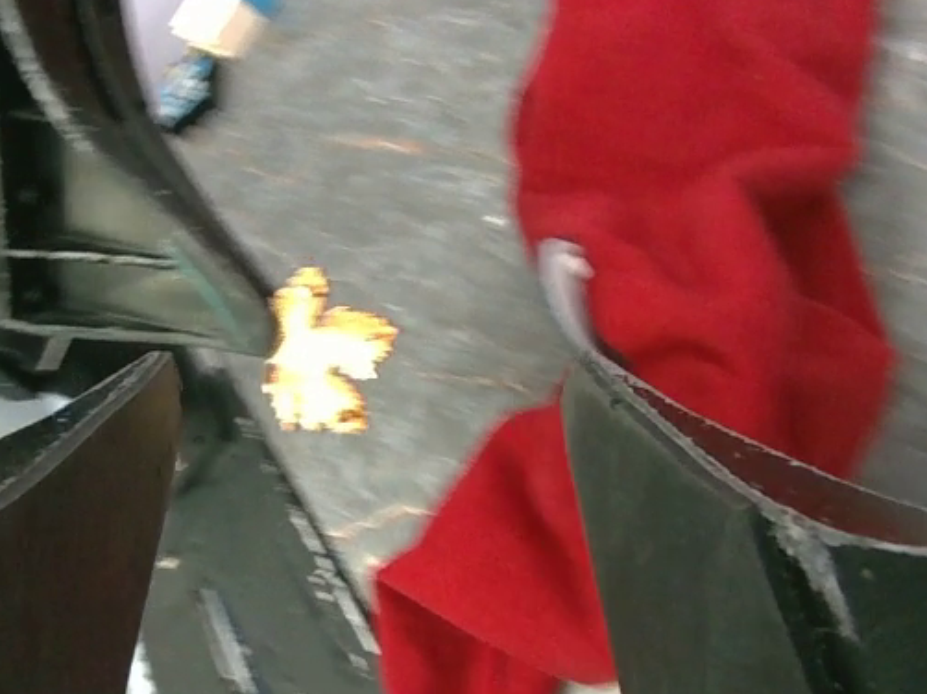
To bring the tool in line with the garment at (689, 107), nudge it right.
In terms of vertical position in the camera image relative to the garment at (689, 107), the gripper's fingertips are further down.
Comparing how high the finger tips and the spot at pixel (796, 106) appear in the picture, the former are lower.
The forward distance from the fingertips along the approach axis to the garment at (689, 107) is 151 millimeters.
